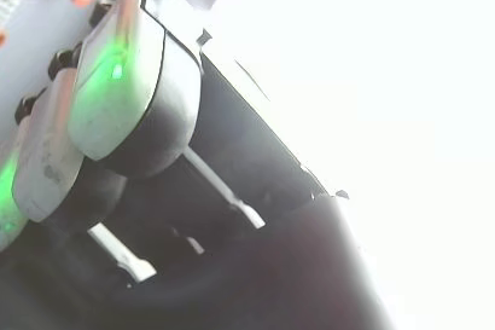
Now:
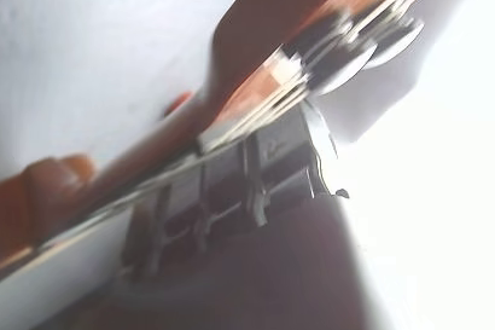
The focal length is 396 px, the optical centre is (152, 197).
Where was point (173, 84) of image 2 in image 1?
out of view
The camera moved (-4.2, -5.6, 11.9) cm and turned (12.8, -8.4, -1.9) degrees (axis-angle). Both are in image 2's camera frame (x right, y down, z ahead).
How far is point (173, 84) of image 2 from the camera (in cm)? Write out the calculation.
Same point in image 1: out of view, so can't triangulate
Estimated depth: about 31.5 cm
